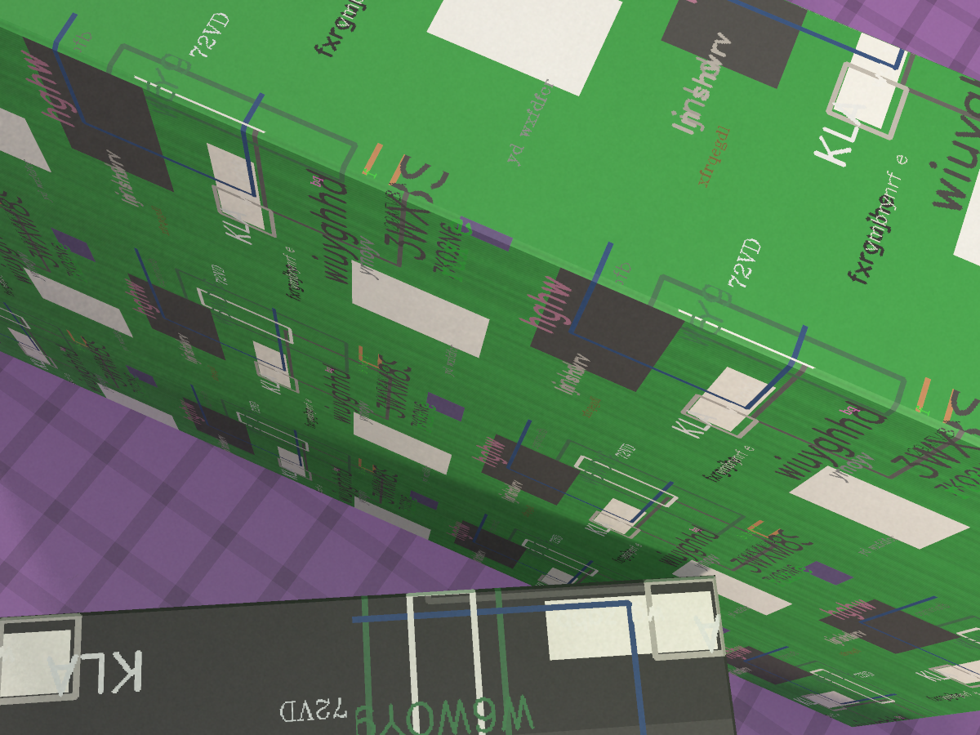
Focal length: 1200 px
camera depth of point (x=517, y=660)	23.8 cm
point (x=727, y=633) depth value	29.5 cm
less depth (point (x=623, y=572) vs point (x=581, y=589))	Point (x=581, y=589)
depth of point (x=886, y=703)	29.3 cm
